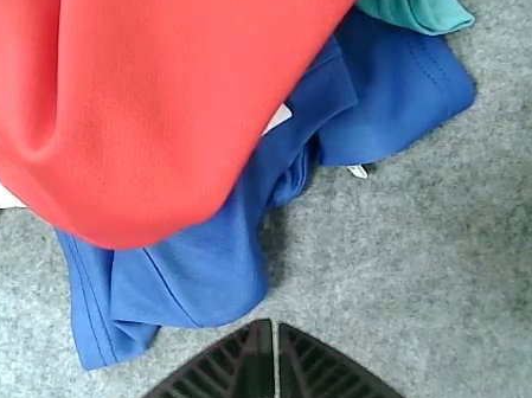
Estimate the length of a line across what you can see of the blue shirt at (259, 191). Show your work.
Physical size ~ 21.6 cm
Edge pixels: (72, 331), (449, 50)
Size in the image = sqrt((449 - 72)**2 + (331 - 50)**2) = 470 px
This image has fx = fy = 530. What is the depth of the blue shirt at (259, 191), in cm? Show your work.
Depth = focal length * physical size / size in the image = 530 * 21.6 / 470 = 24.4 cm
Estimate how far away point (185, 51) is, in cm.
13.3
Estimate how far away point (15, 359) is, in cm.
27.6
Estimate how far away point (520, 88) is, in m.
0.235
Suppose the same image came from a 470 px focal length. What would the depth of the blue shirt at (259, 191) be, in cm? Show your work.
Depth = focal length * physical size / size in the image = 470 * 21.6 / 470 = 21.6 cm
